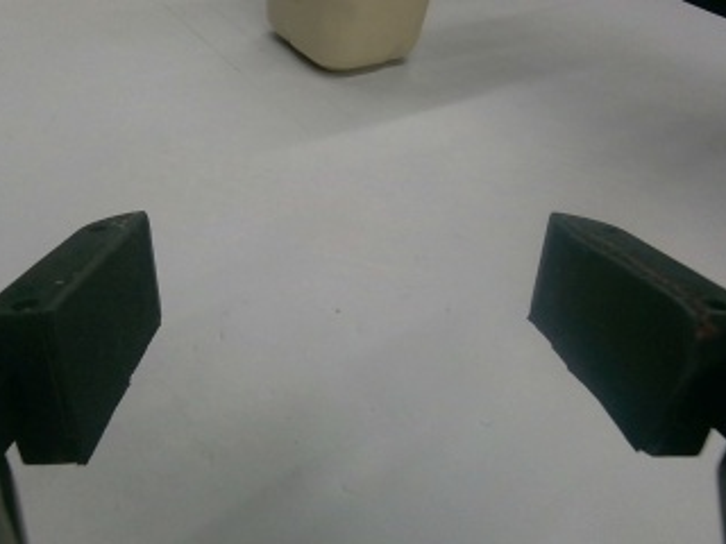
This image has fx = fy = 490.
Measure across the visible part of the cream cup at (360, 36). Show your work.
Real span: about 8.7 cm
Opposite edges: (280, 36), (418, 36)
Span in the image = 418 - 280 = 138 px
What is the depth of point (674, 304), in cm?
7.1
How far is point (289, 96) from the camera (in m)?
0.278
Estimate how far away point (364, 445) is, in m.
0.147
